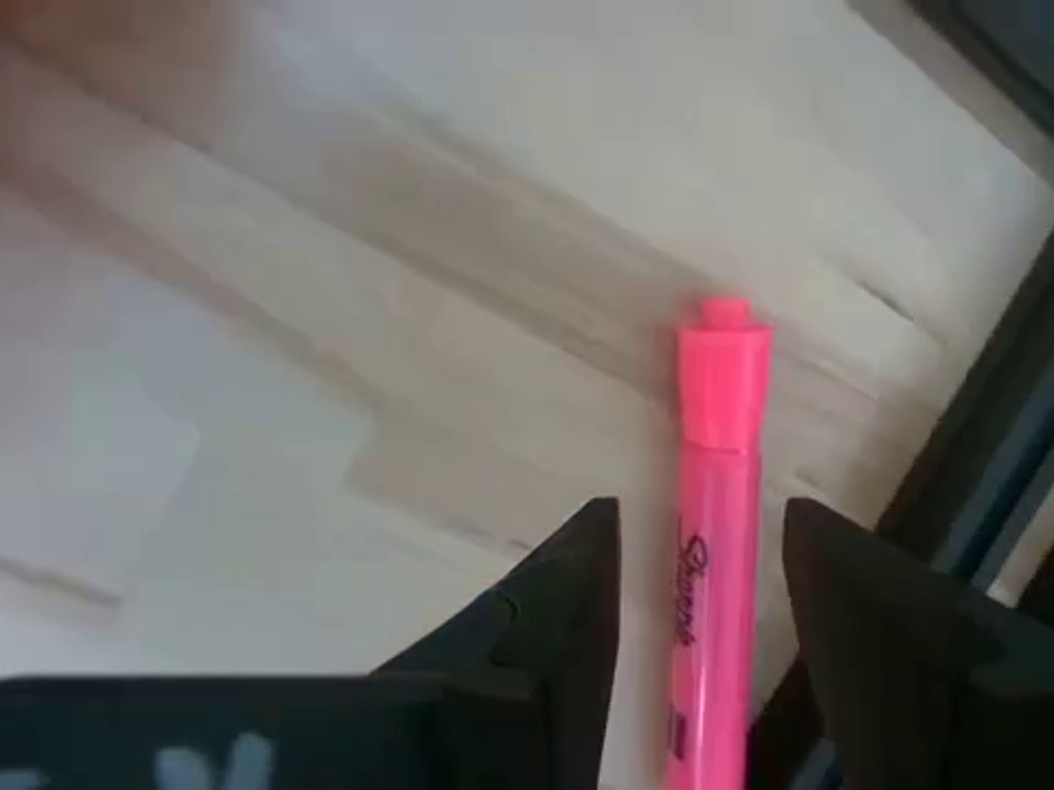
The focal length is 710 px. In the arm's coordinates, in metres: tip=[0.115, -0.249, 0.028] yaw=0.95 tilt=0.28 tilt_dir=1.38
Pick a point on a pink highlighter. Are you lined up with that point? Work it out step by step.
Pink highlighter: at (723, 343)
Where the gripper would land: (631, 435)
Error right in the image ≈ 0.016 m
Error up in the image ≈ 0.020 m
Image right, in the arm's axes = (cos(yaw), sin(yaw)) = (cos(0.95), sin(0.95)) = (0.582, 0.813)
Image up, in the arm's axes = (-sin(yaw), cos(yaw)) = (-0.813, 0.582)
Move = error right * image right + error up * image up = 0.016 * (0.582, 0.813) + 0.020 * (-0.813, 0.582) = (-0.007, 0.025) m
Target = tip + move = (0.115, -0.249) + (-0.007, 0.025) = (0.108, -0.224) m
Length of the move = sqrt((-0.007)^2 + 0.025^2) = 0.026 m
Lined up (within 0.02 m)? 0.026 >= 0.02, so no
